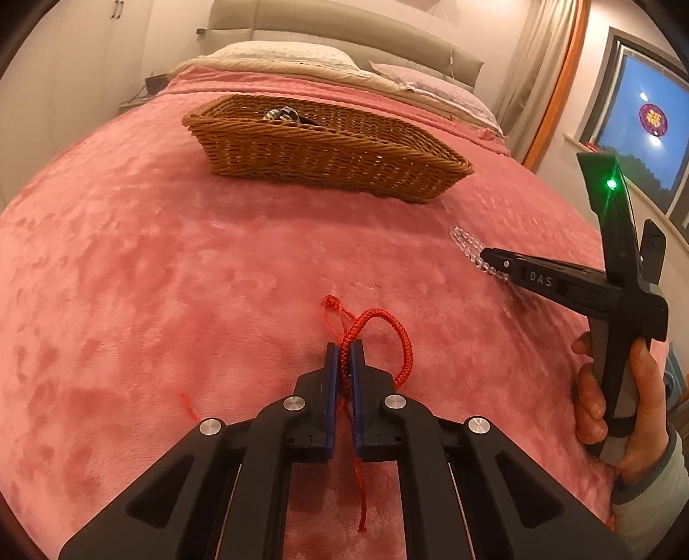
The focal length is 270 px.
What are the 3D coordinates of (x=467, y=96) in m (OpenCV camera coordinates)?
(0.688, -1.038, 1.136)

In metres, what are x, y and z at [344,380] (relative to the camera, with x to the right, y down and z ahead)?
(0.000, 0.041, 0.106)

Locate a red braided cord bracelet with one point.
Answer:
(392, 327)

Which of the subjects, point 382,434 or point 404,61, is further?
point 404,61

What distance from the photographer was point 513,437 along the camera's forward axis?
4.26 inches

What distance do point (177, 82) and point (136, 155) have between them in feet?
2.704

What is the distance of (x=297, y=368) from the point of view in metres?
0.116

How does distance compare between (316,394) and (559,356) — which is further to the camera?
(559,356)

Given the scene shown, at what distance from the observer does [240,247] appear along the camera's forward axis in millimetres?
162

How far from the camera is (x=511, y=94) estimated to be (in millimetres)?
1522

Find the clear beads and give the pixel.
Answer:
[466, 240]

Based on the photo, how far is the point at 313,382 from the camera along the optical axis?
8.8cm

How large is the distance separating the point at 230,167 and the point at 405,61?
5.895ft

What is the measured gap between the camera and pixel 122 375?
85mm

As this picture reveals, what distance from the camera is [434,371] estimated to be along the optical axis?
0.433 ft

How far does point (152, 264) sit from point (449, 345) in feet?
0.609

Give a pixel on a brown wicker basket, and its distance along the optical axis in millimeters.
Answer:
(328, 153), 209 millimeters

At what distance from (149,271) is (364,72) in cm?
123.6

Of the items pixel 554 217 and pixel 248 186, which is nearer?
pixel 248 186

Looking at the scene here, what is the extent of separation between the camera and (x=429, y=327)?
0.154m
